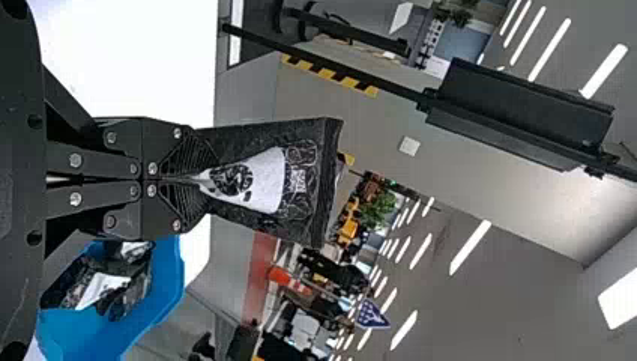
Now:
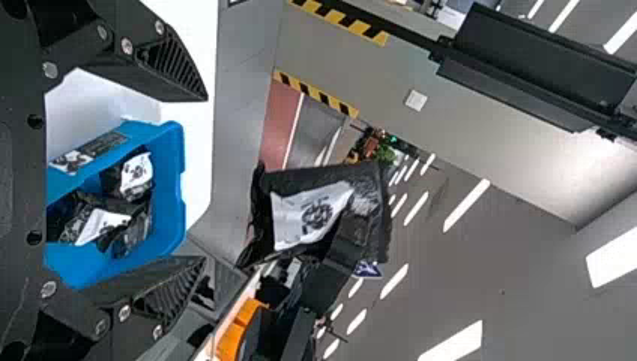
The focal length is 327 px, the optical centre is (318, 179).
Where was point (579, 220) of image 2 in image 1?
[584, 258]
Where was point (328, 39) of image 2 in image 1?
[322, 93]
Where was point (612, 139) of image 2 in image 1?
[600, 176]
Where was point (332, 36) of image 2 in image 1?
[326, 90]
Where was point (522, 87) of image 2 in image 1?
[507, 132]
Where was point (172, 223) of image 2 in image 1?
[171, 280]
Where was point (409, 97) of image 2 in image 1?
[402, 143]
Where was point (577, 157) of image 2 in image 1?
[572, 194]
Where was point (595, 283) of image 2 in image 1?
[611, 324]
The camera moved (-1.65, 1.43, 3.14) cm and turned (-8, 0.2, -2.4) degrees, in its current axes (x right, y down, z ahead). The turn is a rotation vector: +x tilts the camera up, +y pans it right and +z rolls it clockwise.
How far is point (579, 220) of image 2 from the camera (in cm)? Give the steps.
Same point in image 1: (584, 258)
Lens distortion: small
Without the rotation = (584, 258) rotated by (8, -0.2, 2.4) degrees = (573, 221)
Shift in x = 573 - 579 = -6 px, too small to triangulate
Depth by eye ≈ 237.7 cm
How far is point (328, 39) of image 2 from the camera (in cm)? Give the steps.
Same point in image 1: (322, 93)
Lens distortion: small
Without the rotation = (322, 93) rotated by (8, -0.2, 2.4) degrees = (326, 42)
Shift in y = 42 - 39 = 3 px, too small to triangulate
Depth by eye ≈ 236.3 cm
